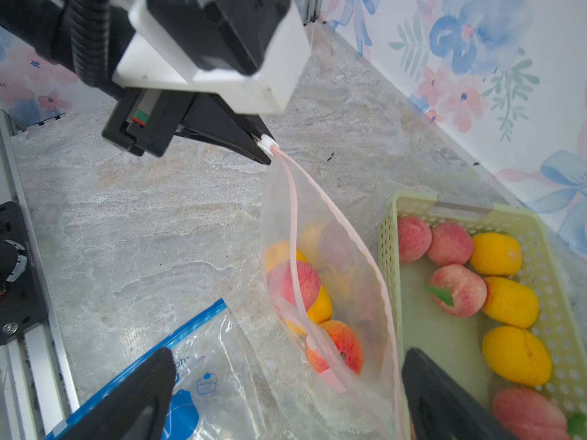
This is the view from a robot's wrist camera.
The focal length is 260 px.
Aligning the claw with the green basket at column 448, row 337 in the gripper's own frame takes 0.223 m to the right and 0.220 m down.
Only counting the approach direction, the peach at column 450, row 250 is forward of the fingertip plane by 0.249 m.
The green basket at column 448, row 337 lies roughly 0.369 m from the fingertips.
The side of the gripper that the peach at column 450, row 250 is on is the right.
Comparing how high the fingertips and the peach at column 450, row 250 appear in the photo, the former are lower.
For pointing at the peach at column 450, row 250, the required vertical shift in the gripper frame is down.
